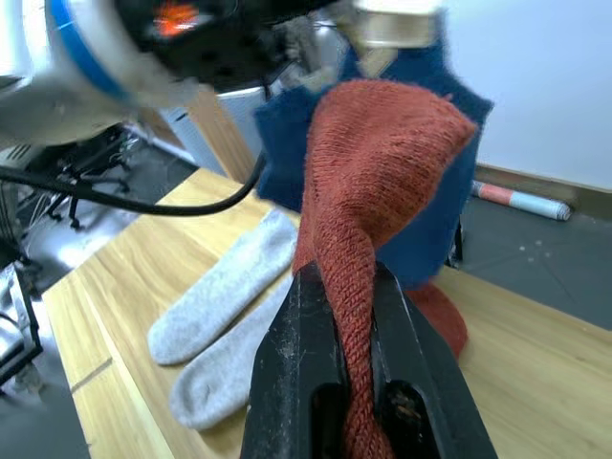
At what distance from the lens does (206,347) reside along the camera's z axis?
0.35 meters

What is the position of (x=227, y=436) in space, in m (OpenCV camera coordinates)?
(-0.060, 0.160, 0.283)

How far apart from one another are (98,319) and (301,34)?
1.403 feet

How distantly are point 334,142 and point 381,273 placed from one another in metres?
0.04

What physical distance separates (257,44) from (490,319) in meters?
0.25

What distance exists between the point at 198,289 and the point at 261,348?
14.28 inches

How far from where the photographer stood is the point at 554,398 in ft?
0.75

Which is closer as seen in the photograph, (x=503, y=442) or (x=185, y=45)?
(x=185, y=45)

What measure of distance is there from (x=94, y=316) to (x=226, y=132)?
29.2 cm

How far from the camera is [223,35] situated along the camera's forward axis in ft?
0.43

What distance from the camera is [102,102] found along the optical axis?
6.30 inches

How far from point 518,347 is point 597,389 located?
4.6cm

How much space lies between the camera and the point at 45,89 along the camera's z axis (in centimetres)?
15.1

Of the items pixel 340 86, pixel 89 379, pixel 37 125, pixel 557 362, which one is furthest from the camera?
pixel 89 379

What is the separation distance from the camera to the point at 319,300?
2.74 inches

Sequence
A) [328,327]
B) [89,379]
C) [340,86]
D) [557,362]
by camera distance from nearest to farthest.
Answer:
[328,327] < [340,86] < [557,362] < [89,379]

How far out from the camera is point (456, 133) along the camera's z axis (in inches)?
3.46

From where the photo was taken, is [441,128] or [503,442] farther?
[503,442]

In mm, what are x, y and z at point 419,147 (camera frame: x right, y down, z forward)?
(25, -18, 83)

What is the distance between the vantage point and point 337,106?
0.364ft

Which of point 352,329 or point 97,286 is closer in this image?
point 352,329

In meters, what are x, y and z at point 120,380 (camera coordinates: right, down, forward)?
(-0.184, 0.151, 0.367)

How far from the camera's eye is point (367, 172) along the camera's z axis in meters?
0.08
